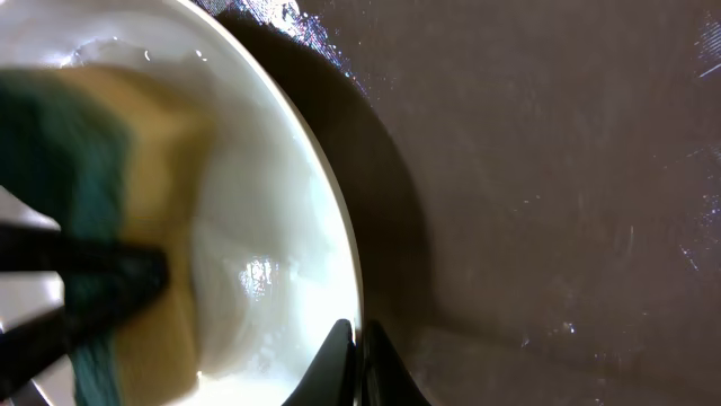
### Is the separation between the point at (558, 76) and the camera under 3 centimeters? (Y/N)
N

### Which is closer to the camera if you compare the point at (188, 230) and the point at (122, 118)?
the point at (122, 118)

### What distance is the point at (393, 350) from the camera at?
~7.4 centimeters

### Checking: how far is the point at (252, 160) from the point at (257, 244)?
~2.6 centimeters

